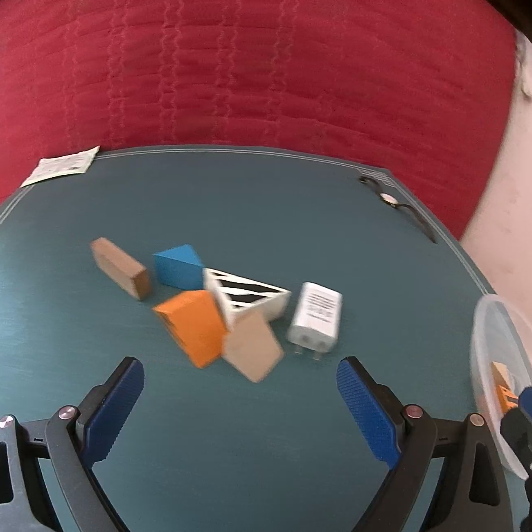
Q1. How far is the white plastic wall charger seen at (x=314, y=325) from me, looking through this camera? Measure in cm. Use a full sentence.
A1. The distance from the camera to the white plastic wall charger seen at (x=314, y=325) is 15.8cm.

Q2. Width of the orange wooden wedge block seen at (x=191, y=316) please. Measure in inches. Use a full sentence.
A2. The physical width of the orange wooden wedge block seen at (x=191, y=316) comes out to 1.3in.

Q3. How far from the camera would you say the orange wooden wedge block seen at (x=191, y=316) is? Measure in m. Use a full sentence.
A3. The orange wooden wedge block seen at (x=191, y=316) is at a depth of 0.153m.

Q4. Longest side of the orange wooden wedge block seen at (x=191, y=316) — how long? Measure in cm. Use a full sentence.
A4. The actual length of the orange wooden wedge block seen at (x=191, y=316) is close to 4.8cm.

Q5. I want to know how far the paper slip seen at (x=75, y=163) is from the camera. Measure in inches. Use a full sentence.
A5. The range from the camera to the paper slip seen at (x=75, y=163) is 13.5in.

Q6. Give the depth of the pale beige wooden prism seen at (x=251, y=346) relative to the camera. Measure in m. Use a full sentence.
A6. The pale beige wooden prism seen at (x=251, y=346) sits 0.152m from the camera.

